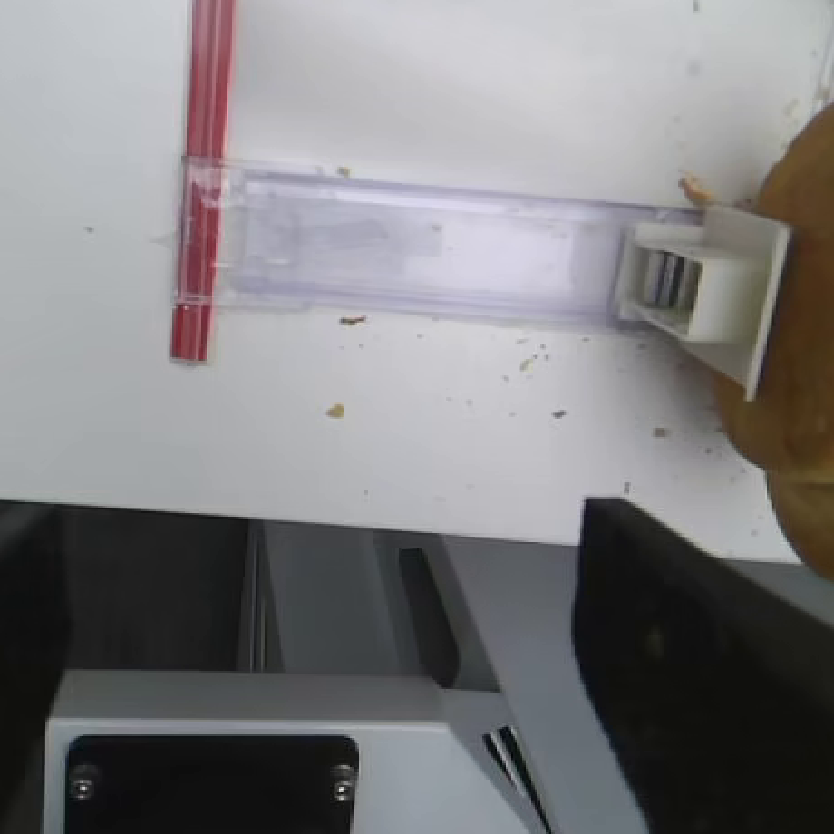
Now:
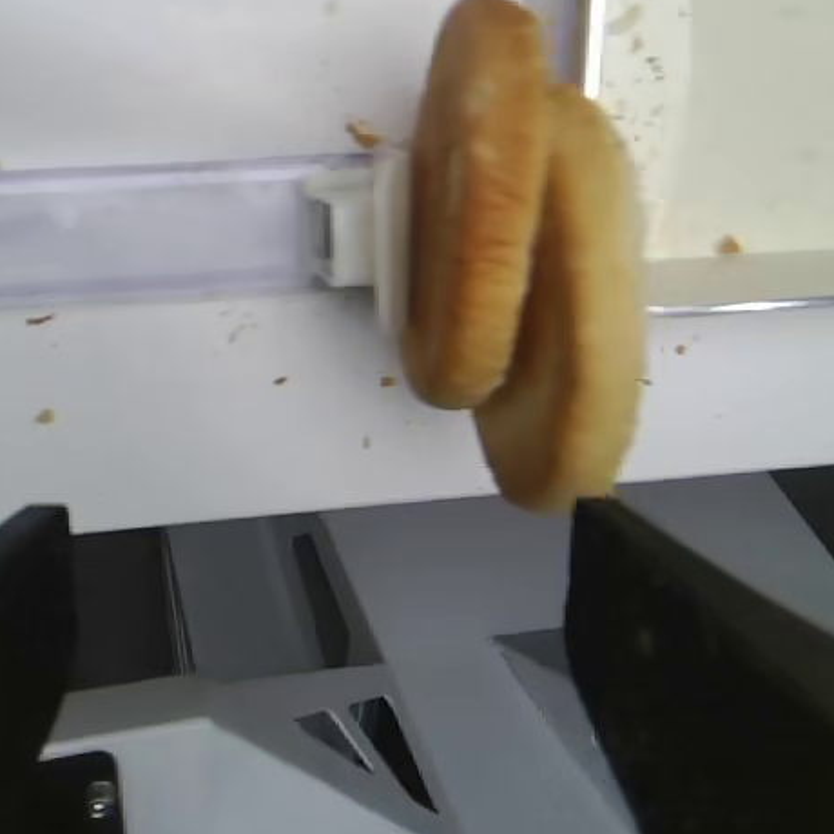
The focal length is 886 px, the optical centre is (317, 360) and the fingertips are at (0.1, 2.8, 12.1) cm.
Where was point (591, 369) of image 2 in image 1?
out of view
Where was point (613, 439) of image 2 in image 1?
out of view
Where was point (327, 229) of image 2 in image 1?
[672, 281]
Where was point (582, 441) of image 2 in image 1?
out of view
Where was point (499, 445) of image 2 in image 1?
[821, 521]
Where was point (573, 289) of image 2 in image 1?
out of view
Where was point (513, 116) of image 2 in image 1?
out of view
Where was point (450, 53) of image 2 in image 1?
out of view
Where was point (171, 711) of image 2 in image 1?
[408, 710]
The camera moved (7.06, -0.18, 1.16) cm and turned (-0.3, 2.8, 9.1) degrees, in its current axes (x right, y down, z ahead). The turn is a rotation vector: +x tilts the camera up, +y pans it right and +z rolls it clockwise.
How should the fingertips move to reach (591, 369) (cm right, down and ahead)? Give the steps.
In image 1: out of view, so can't triangulate
Depth ≈ 15.8 cm
Right of the camera = (x − centre x) × depth / focal length = (591 − 317) × 15.8 / 886 = 4.9 cm
Down from the camera = (y − centre y) × depth / focal length = (369 − 360) × 15.8 / 886 = 0.2 cm
From the fingertips = (right, down, depth) − fingertips = (4.9, 0.2, 15.8) − (0.1, 2.8, 12.1) = (4.8, -2.6, 3.7) cm
Would the fingertips close on that exact spot? no
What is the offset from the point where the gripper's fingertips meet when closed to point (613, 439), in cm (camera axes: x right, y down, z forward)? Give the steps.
In image 1: out of view, so can't triangulate
Depth ≈ 16.5 cm
Right of the camera = (x − centre x) × depth / focal length = (613 − 317) × 16.5 / 886 = 5.5 cm
Down from the camera = (y − centre y) × depth / focal length = (439 − 360) × 16.5 / 886 = 1.5 cm
From the fingertips = (right, down, depth) − fingertips = (5.5, 1.5, 16.5) − (0.1, 2.8, 12.1) = (5.4, -1.3, 4.4) cm
Would the fingertips close on that exact spot? no
